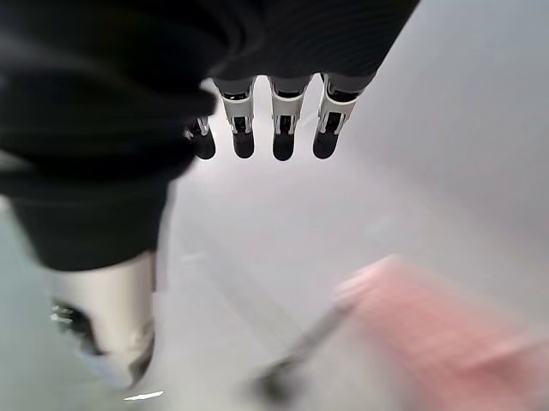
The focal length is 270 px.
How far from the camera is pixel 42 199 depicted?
97 mm

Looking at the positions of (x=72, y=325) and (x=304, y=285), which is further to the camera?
(x=304, y=285)

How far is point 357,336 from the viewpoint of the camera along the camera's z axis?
0.580 m

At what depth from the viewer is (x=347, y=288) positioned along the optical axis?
0.679 metres

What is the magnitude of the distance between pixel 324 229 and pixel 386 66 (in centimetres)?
68.3

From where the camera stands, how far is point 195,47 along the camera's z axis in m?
0.054

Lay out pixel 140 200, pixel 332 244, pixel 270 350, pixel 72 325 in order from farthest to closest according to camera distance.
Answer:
pixel 332 244
pixel 270 350
pixel 72 325
pixel 140 200

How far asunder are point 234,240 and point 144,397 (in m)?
0.400

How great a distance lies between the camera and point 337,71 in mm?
69

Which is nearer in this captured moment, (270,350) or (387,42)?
(387,42)

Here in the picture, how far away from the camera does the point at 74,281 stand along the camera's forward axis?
0.141 metres

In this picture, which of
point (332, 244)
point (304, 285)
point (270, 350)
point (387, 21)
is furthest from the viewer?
point (332, 244)

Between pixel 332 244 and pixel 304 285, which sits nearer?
pixel 304 285

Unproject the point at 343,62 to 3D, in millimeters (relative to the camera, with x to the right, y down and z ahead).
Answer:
(20, -37, 65)

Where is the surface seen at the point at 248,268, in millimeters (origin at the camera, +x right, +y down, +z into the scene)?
(-33, 125, 670)

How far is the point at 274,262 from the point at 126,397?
409mm

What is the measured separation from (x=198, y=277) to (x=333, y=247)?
1.335ft

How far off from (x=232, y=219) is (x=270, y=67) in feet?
2.438

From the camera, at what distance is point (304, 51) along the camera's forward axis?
0.201 ft

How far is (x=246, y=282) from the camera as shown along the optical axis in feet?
2.078

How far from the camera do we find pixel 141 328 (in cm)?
19.2

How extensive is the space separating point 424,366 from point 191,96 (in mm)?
620

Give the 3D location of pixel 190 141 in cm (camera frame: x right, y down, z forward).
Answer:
(-1.9, -2.1, 7.4)
